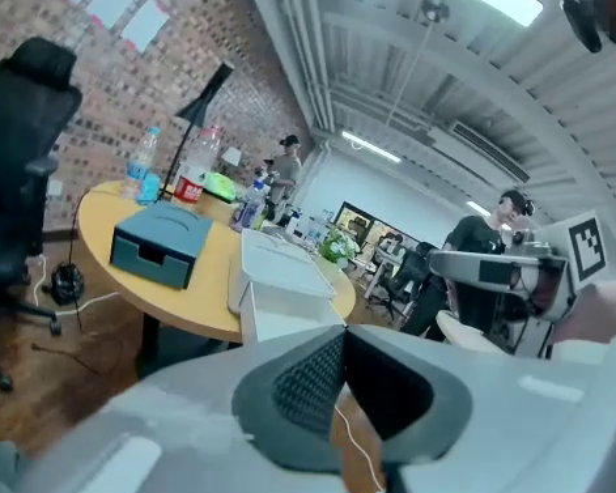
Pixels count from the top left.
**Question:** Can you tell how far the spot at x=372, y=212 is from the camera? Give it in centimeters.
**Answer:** 374.4

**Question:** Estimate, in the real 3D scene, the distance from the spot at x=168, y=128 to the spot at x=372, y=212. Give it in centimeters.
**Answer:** 347.0

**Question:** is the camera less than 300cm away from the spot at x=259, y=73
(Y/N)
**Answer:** Y

